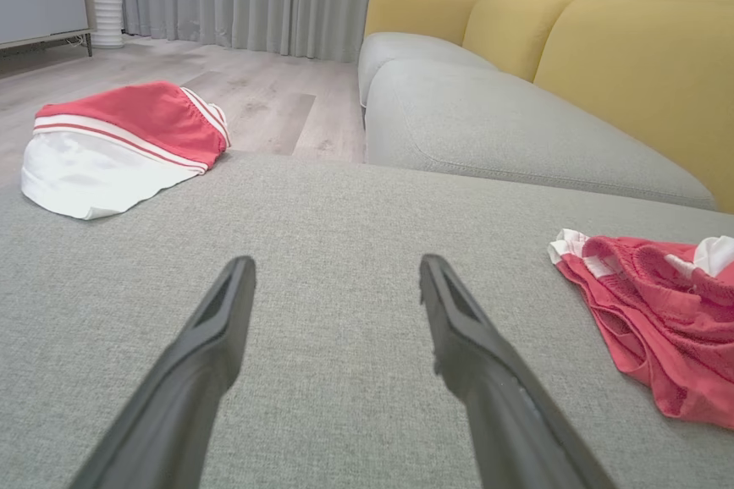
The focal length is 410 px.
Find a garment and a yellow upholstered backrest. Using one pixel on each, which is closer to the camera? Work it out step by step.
Garment: at (126, 141), depth ≈ 38.8 cm
Yellow upholstered backrest: at (514, 14), depth ≈ 183.1 cm
Compare the depths: 38.8 < 183.1
Closer to the camera: garment
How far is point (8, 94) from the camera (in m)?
1.76
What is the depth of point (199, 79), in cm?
242.1
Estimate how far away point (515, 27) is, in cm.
178.2
